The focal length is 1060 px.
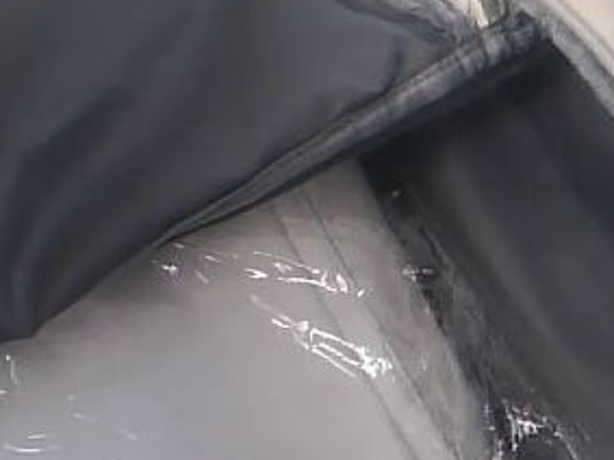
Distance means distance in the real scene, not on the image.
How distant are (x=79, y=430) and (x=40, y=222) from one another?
0.219 ft

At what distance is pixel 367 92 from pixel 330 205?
3.09 inches

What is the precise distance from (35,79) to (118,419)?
106mm

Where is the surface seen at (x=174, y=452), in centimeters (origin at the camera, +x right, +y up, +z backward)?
(-4.1, -6.8, -32.4)

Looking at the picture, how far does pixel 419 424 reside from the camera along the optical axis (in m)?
0.362

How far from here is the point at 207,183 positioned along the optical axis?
0.313 m

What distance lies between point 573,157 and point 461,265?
5.7 centimetres

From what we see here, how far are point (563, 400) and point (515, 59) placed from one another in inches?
4.47

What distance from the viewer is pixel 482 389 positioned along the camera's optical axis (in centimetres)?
37.5

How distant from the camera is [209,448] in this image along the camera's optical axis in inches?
12.94

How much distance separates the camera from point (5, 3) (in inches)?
13.45

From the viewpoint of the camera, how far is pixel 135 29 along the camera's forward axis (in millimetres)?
343

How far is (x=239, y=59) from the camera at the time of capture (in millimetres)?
347

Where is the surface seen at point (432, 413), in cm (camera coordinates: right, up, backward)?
(4.3, -6.3, -36.6)

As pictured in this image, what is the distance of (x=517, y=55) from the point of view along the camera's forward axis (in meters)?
0.357

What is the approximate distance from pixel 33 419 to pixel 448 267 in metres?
0.161

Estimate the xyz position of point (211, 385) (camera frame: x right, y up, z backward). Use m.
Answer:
(-0.031, -0.050, -0.342)

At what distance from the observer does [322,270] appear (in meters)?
0.385
